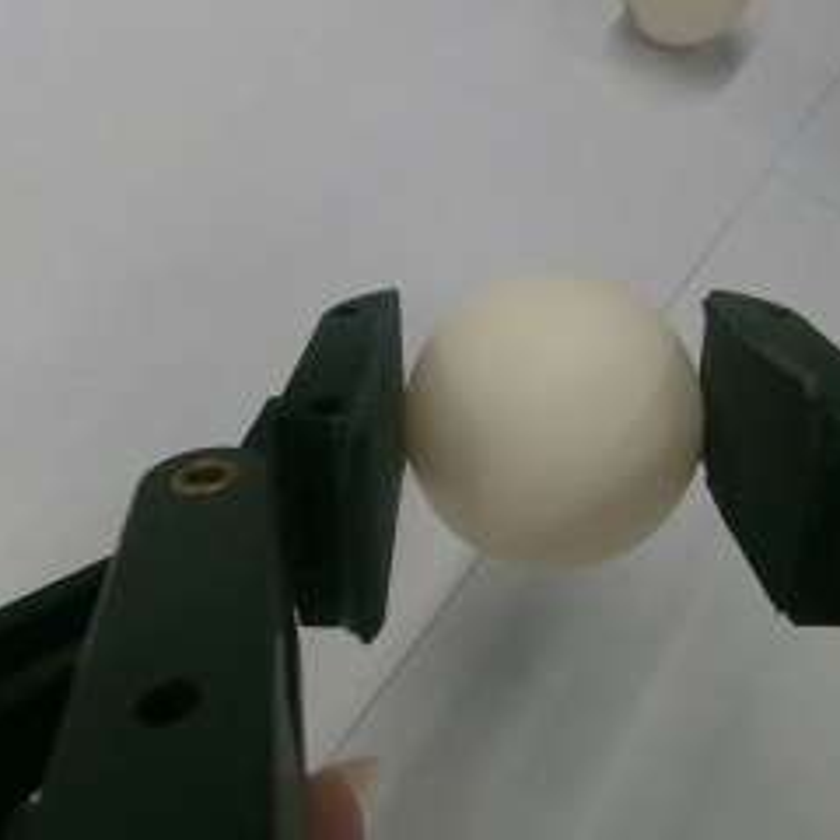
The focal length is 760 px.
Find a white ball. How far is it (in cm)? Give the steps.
Location: (505, 456)
Edges: (407, 420), (701, 420)
Apparent span = 701 - 407 = 294 px
True span ~ 4.3 cm
Distance = focal length * true span / apparent span = 760 * 4.3 / 294 = 11.1 cm
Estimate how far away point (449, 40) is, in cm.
22.5
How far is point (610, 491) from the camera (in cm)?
10.2
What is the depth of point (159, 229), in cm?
18.5
